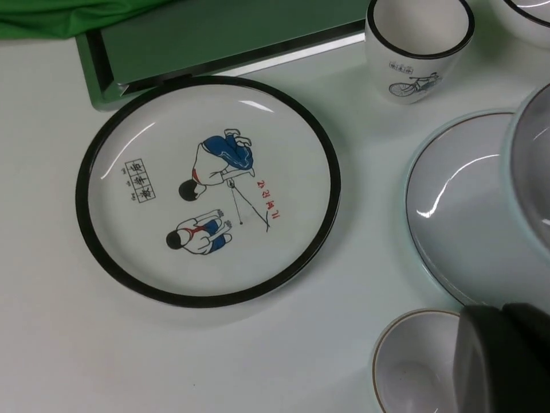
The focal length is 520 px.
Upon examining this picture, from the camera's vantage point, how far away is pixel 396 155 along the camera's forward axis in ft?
1.340

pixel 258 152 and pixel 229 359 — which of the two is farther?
pixel 258 152

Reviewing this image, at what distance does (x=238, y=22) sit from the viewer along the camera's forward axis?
0.466 m

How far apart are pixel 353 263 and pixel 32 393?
0.227m

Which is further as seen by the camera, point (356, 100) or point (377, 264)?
point (356, 100)

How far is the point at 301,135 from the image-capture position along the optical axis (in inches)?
15.59

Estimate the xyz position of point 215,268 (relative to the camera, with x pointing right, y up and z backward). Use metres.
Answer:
(-0.041, -0.043, -0.363)

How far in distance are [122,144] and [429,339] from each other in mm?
265

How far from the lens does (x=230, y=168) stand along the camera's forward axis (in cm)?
39.7

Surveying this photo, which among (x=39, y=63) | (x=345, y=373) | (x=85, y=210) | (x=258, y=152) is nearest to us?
(x=345, y=373)

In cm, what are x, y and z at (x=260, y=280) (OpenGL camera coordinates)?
(-1.0, -5.1, -35.4)

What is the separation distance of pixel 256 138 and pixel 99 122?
5.05 inches

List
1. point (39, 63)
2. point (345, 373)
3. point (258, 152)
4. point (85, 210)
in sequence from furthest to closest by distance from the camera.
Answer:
point (39, 63) > point (258, 152) > point (85, 210) > point (345, 373)

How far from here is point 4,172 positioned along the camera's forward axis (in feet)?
1.337

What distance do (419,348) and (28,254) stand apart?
28.1 cm

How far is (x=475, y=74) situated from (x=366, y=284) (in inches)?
8.50

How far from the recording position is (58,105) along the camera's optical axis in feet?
1.425

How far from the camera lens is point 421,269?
36.6cm

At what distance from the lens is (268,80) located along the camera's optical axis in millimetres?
443

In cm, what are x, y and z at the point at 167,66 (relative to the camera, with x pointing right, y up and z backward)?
(-9.0, 11.8, -44.5)

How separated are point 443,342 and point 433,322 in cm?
1.7

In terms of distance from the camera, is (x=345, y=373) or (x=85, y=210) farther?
(x=85, y=210)

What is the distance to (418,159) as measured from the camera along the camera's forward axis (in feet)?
1.258
